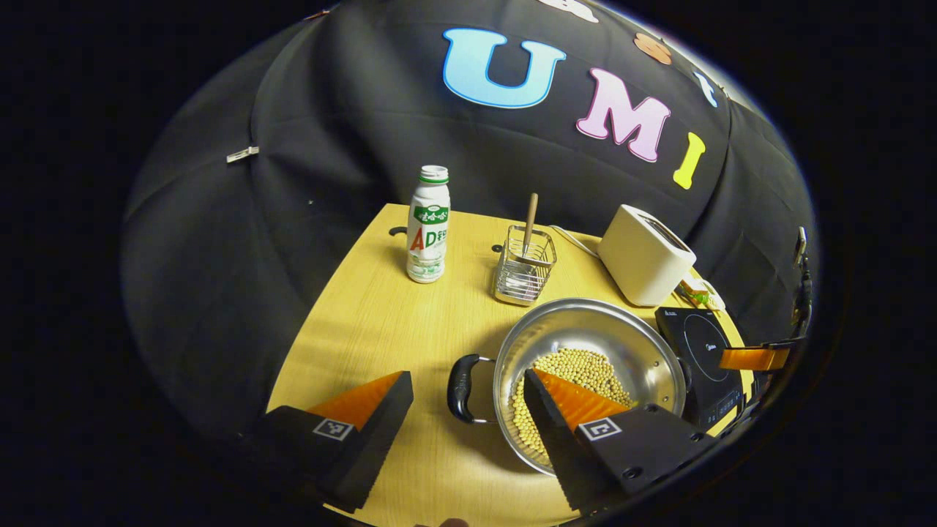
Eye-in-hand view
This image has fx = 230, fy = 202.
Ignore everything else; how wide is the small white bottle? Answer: 5.4 centimetres
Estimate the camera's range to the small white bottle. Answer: 30.0 centimetres
